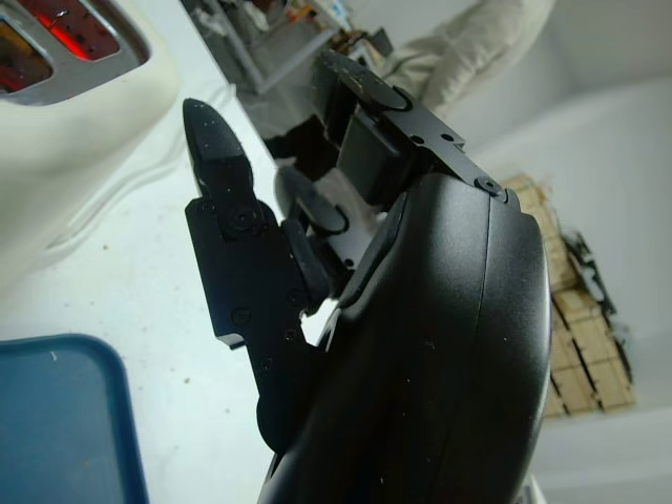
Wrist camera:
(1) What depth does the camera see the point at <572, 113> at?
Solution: 2787mm, roughly.
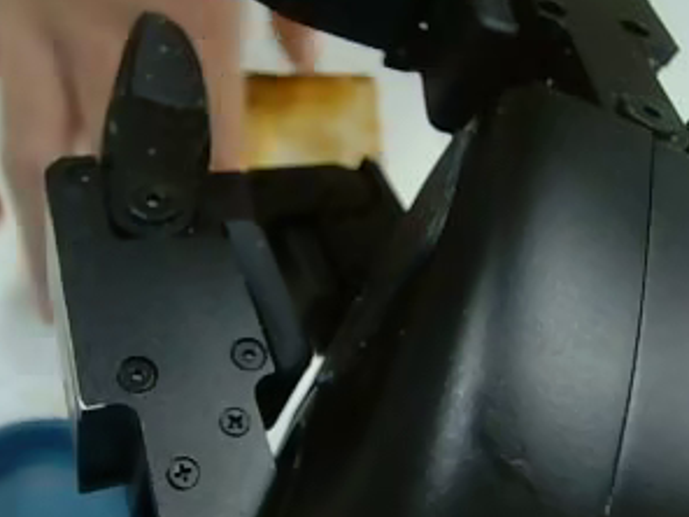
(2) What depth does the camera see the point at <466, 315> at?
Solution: 62mm, roughly.
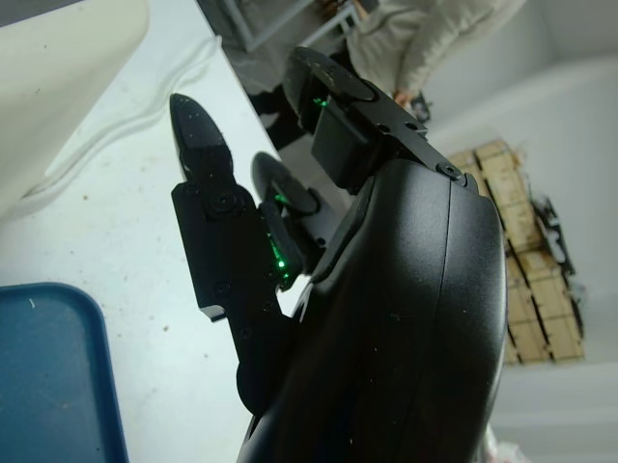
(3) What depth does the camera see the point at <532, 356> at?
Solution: 2843mm, roughly.
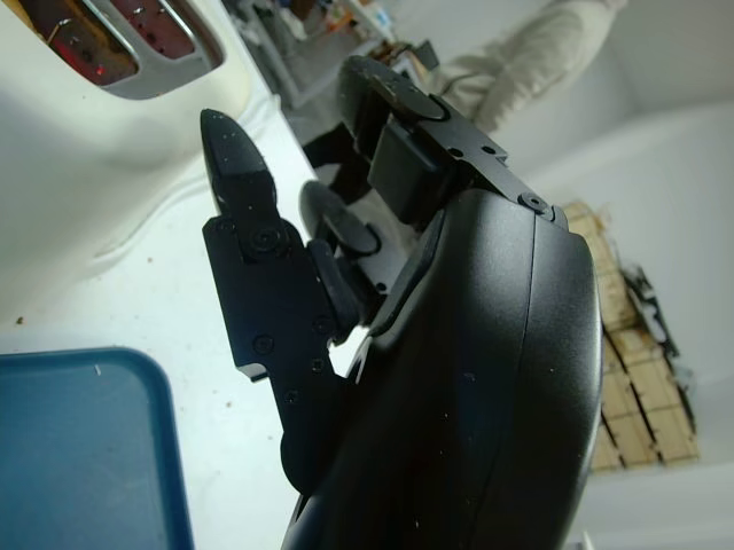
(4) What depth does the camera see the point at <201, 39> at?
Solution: 153mm, roughly.
